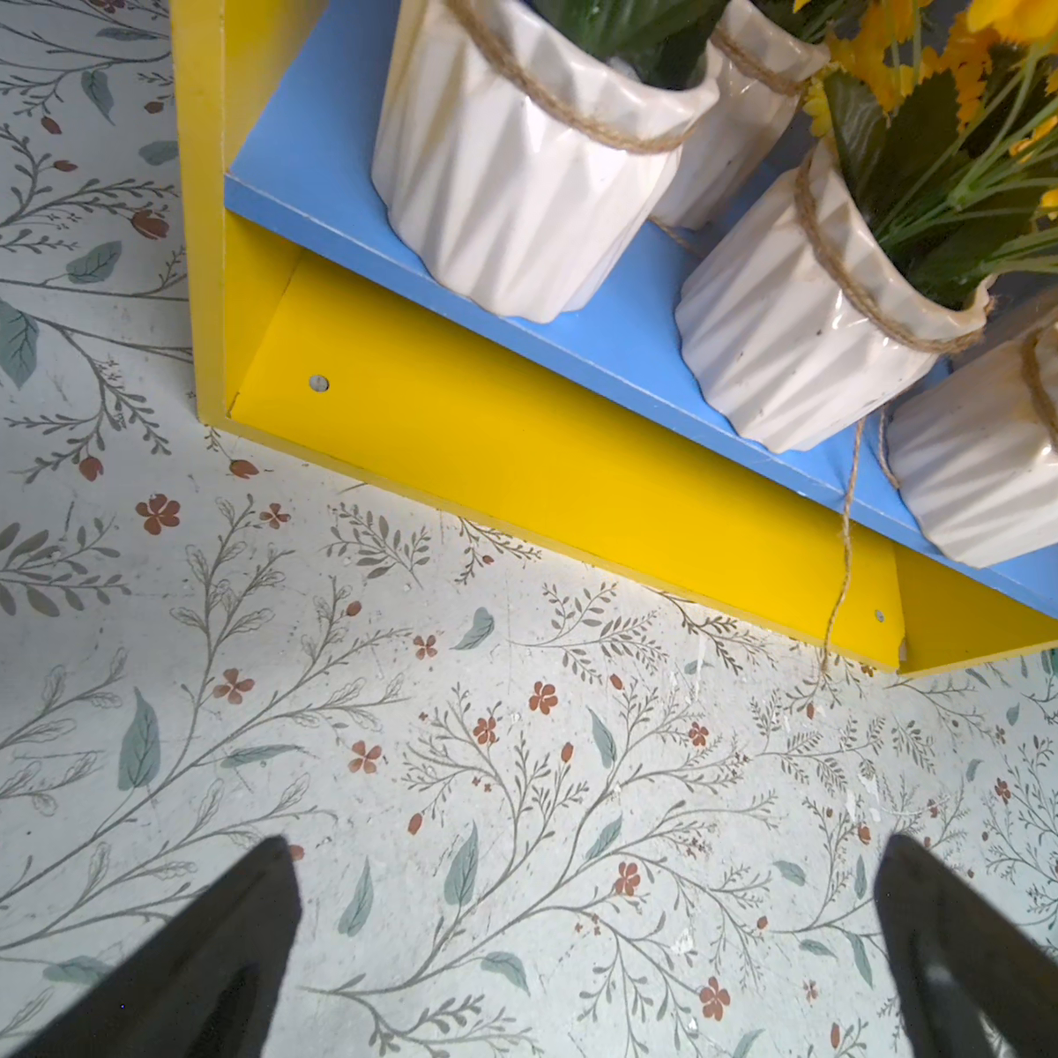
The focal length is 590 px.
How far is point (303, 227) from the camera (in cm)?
19.5
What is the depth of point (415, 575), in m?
0.31
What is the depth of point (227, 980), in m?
0.08
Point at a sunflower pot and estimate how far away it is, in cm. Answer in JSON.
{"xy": [528, 145], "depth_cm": 16.9}
